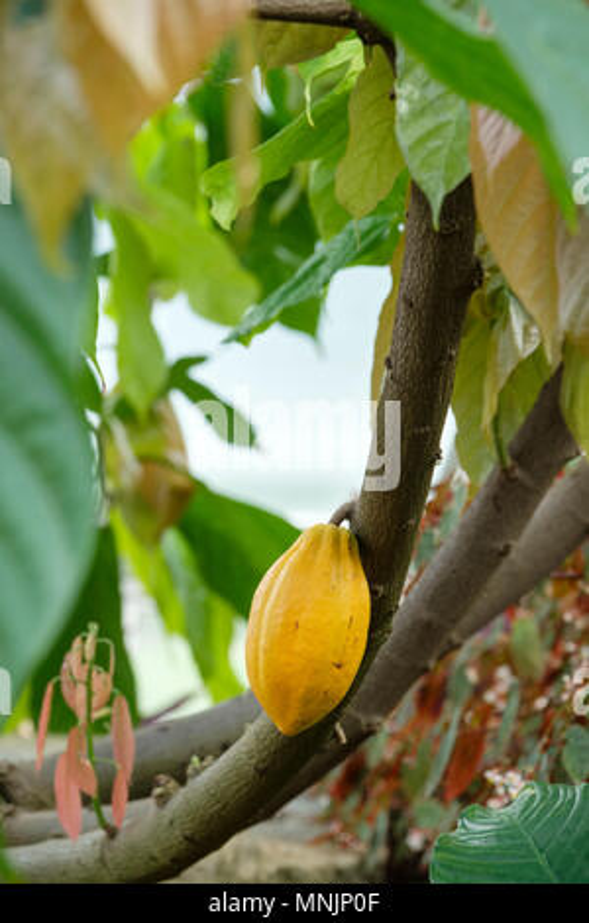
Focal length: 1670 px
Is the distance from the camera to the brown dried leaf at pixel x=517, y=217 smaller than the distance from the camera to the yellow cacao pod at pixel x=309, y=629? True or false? True.
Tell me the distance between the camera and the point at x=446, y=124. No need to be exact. 103 cm.
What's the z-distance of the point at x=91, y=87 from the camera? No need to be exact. 73 cm.
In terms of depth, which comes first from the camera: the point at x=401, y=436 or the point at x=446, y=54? The point at x=446, y=54.
